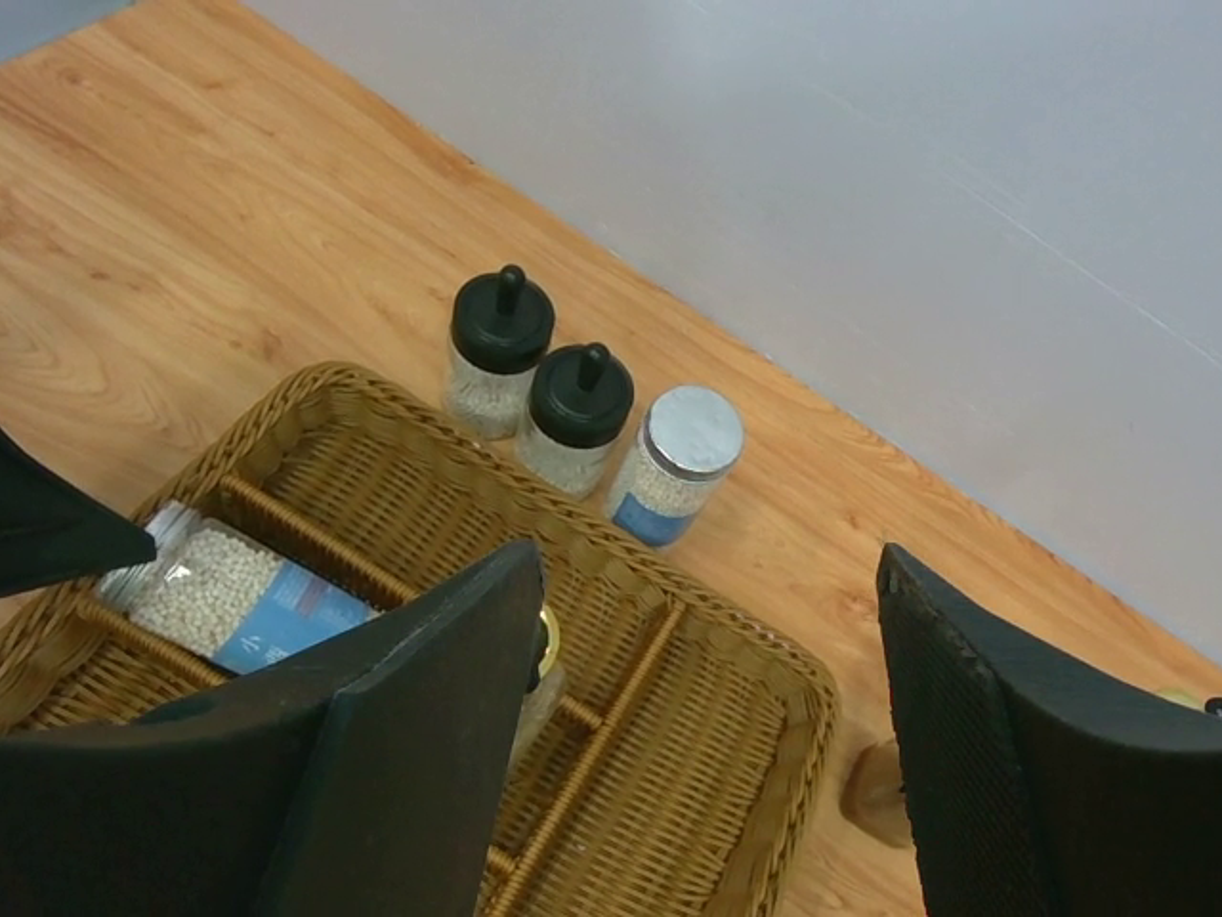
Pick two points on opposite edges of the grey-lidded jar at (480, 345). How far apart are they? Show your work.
Physical size ≈ 5.4 cm
Edge pixels: (450, 334), (536, 366)
Size in pixels = √((536 − 450)² + (366 − 334)²) = 92 px
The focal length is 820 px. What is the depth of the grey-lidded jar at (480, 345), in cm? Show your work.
Depth = focal length × physical size / size in pixels = 820 × 5.4 / 92 = 48.1 cm
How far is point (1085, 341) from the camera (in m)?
0.548
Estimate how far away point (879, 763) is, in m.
0.541
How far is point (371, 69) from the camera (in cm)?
67.2
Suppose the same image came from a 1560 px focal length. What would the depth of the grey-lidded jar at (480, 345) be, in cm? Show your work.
Depth = focal length × physical size / size in pixels = 1560 × 5.4 / 92 = 91.6 cm
